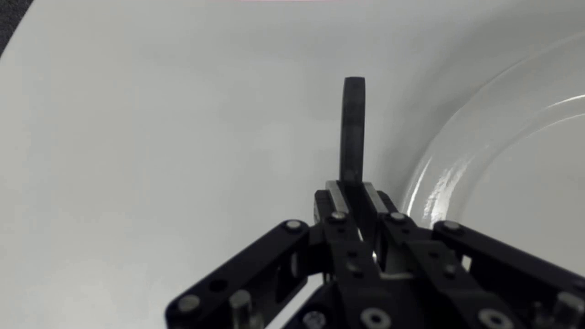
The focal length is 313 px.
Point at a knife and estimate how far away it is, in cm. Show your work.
Pixel: (353, 128)
Endpoints: (350, 185), (354, 77)
Apparent size = sqrt((354 - 350)^2 + (185 - 77)^2) = 108 px
Physical size ≈ 5.6 cm
Distance = focal length * physical size / apparent size = 313 * 5.6 / 108 = 16.2 cm
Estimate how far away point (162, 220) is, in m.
0.237
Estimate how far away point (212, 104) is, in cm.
21.5
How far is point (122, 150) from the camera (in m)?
0.228
